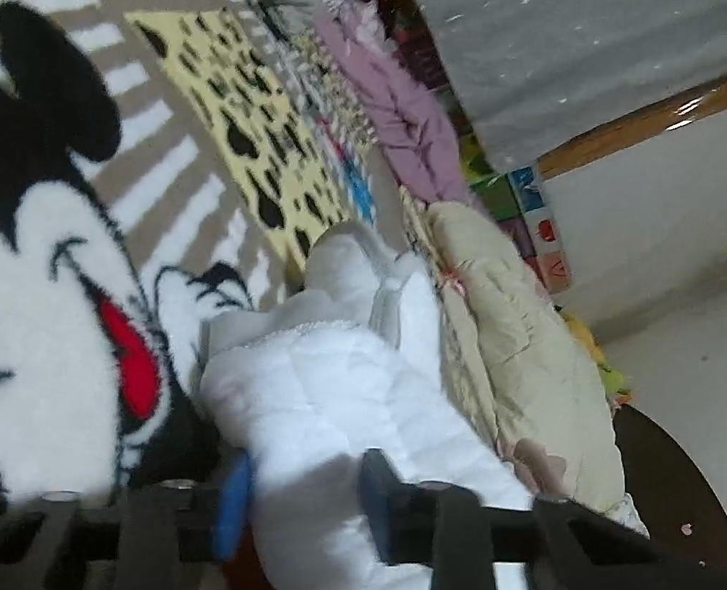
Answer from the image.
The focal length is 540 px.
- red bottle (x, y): No red bottle in this image.
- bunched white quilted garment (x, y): (341, 393)
